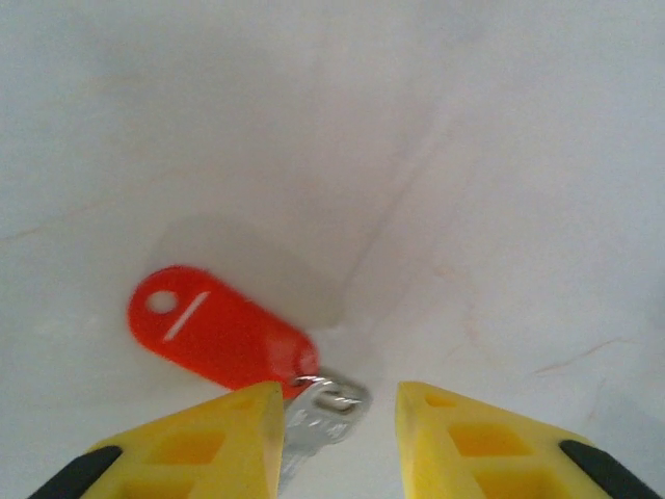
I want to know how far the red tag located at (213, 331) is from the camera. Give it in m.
0.094 m
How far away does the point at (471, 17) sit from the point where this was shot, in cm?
8.7 cm
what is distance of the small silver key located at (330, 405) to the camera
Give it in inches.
4.6 in
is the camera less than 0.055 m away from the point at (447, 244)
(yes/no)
no
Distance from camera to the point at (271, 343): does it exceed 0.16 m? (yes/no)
no
